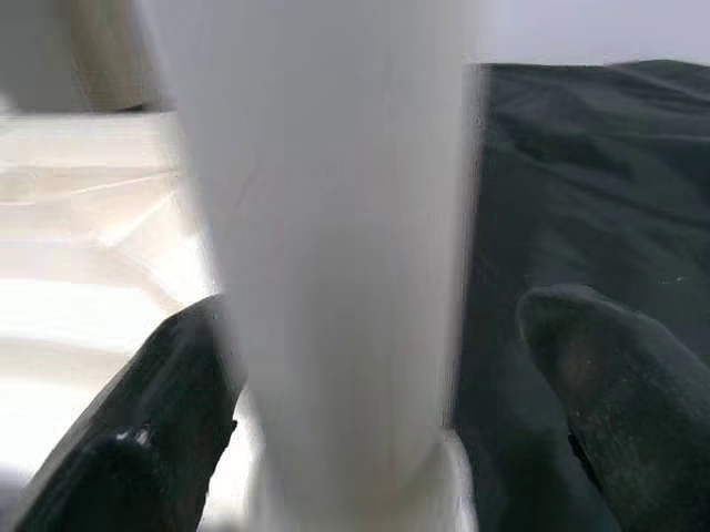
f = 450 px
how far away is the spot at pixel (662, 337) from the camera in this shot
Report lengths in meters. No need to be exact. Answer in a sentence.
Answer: The spot at pixel (662, 337) lies at roughly 0.06 m from the camera.
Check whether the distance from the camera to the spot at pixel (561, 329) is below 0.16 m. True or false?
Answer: true
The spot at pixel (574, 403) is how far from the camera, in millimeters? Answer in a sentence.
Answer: The spot at pixel (574, 403) lies at roughly 81 mm from the camera.
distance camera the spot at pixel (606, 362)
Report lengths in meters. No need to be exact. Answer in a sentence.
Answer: The spot at pixel (606, 362) appears at a camera distance of 0.07 m.
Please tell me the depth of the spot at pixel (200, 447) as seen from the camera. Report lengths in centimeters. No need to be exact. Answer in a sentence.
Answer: The z-distance from the camera to the spot at pixel (200, 447) is 6 cm.
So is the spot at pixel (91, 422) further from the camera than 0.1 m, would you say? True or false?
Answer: false
